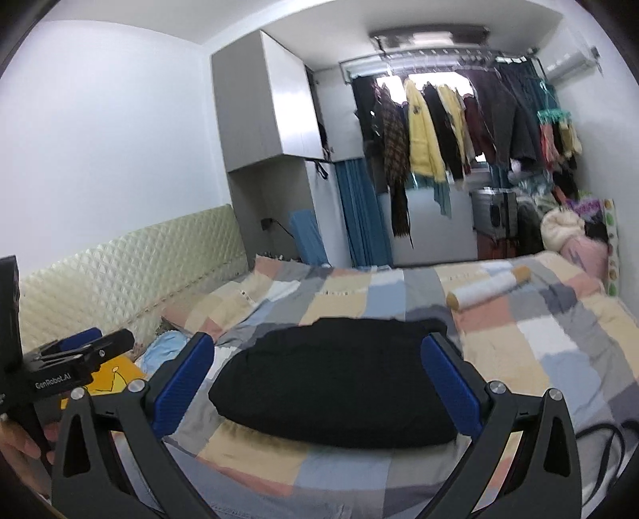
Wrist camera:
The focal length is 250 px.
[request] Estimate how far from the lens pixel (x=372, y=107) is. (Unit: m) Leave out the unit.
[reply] 1.43
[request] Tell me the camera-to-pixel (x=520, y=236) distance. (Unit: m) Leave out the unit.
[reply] 1.52
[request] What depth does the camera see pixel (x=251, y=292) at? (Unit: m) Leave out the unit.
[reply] 1.17
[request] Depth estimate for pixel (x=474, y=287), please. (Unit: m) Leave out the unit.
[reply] 0.72
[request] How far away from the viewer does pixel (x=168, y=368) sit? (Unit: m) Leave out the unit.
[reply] 0.08
